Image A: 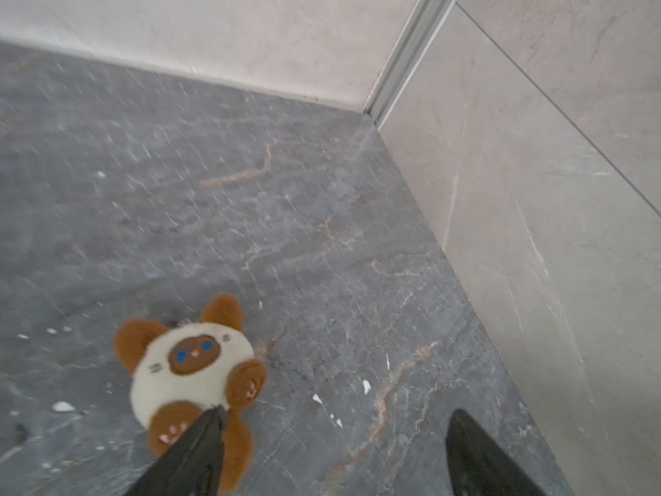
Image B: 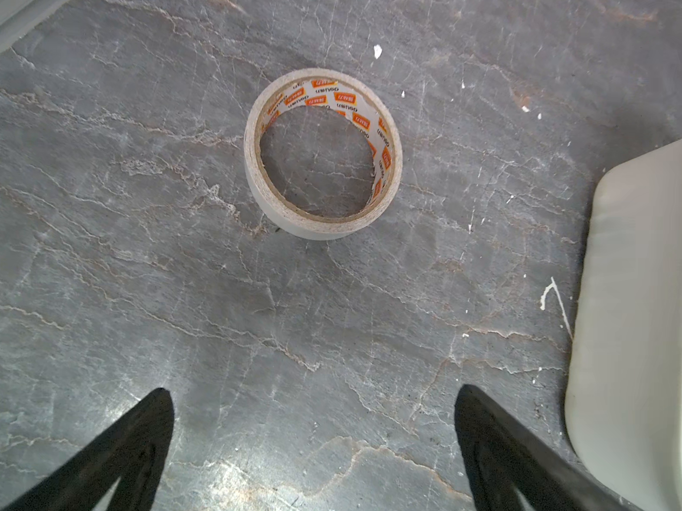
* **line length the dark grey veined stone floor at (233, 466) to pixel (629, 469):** 22 centimetres
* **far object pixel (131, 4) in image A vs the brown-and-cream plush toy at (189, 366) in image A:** pixel (131, 4) in image A
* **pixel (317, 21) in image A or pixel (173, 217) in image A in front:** pixel (173, 217) in image A
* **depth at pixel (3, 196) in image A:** 24 centimetres
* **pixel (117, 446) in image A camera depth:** 19 centimetres
